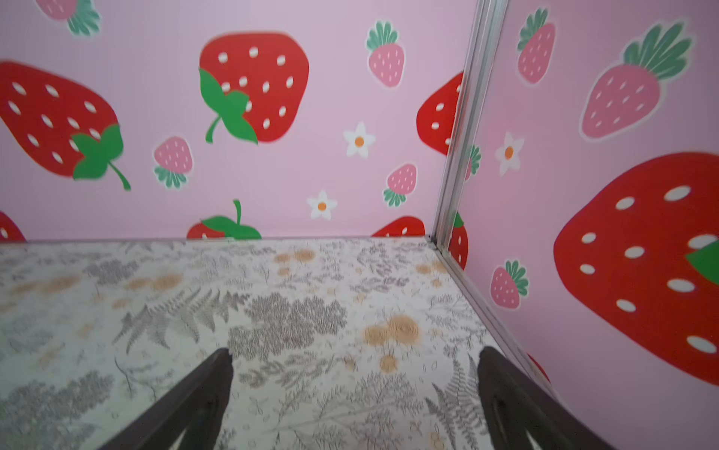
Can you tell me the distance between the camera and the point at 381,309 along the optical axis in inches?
14.69

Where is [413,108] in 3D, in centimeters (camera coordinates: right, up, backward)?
(11.0, 19.3, -47.7)

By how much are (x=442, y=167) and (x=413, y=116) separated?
0.12m

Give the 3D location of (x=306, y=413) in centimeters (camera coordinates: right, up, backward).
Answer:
(-4.8, -18.1, -25.0)

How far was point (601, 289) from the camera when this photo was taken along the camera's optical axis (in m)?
0.27

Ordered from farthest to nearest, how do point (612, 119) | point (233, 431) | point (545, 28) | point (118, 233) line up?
1. point (118, 233)
2. point (545, 28)
3. point (612, 119)
4. point (233, 431)

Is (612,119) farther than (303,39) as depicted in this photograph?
No

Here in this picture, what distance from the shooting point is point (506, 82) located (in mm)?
399

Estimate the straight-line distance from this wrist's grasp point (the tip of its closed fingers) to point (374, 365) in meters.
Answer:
0.23

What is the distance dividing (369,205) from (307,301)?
241 mm

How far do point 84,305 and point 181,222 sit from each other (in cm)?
19.8

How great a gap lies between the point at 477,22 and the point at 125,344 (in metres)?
0.67

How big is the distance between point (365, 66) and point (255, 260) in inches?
14.71

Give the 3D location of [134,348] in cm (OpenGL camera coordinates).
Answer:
(-25.9, -14.4, -29.7)

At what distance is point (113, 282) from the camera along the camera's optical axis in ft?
1.26

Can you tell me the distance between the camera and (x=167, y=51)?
0.40 m

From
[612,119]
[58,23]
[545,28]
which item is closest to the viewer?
[612,119]

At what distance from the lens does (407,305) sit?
385 millimetres

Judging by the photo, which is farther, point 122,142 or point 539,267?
point 122,142

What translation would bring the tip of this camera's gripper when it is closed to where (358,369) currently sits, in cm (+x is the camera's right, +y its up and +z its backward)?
(0.5, -11.4, -19.9)

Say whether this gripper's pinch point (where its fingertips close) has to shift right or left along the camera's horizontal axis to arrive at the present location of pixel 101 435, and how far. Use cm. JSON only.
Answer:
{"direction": "left", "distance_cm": 22.4}

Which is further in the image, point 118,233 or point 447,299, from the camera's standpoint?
point 118,233

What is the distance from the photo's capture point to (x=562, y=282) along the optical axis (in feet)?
1.02

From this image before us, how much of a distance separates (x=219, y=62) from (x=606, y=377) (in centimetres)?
63.9

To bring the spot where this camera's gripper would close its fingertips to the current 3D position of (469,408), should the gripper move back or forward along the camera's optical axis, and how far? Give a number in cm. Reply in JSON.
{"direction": "forward", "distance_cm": 16.9}

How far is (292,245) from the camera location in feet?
1.65

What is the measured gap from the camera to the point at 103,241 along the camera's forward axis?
1.587 feet
